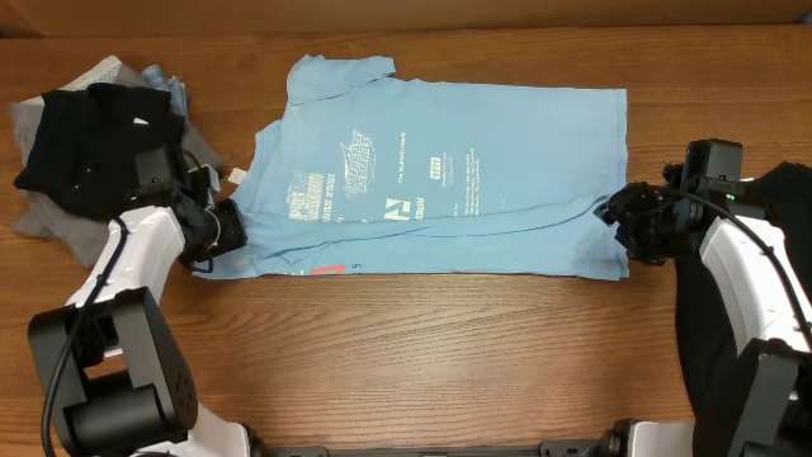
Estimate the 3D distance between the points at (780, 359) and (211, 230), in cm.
64.3
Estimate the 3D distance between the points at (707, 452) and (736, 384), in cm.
6.6
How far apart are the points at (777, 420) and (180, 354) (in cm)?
47.4
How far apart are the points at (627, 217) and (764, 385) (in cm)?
36.4
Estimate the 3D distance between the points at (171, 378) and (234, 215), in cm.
38.3
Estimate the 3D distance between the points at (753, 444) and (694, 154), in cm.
36.4
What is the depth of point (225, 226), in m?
0.814
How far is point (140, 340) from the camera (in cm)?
44.9
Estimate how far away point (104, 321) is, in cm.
47.3
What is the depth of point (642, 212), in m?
0.756
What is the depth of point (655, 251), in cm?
77.7
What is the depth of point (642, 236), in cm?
75.5
